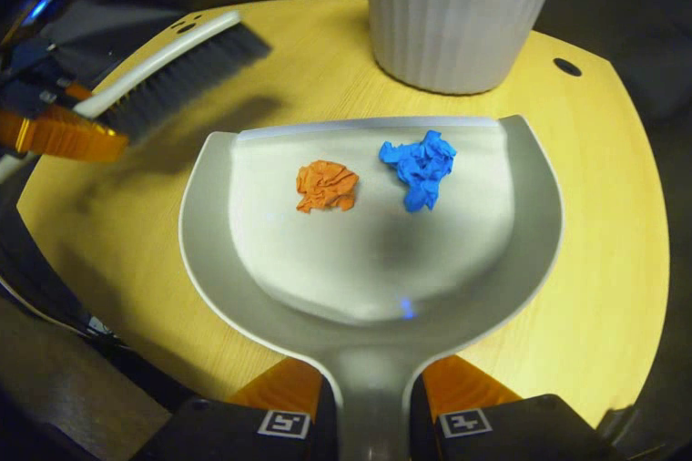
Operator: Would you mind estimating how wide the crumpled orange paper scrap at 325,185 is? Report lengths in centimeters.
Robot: Probably around 4.0 centimeters.
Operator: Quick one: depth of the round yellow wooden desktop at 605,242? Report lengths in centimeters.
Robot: Somewhere near 18.4 centimeters.
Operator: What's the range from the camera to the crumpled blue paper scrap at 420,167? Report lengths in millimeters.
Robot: Estimated at 174 millimeters.
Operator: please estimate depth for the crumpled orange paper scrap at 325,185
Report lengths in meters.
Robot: Its depth is about 0.179 meters.
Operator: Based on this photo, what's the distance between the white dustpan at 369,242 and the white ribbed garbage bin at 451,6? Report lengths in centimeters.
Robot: It comes to 19.9 centimeters.
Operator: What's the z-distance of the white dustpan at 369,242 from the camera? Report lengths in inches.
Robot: I'd say 6.7 inches.
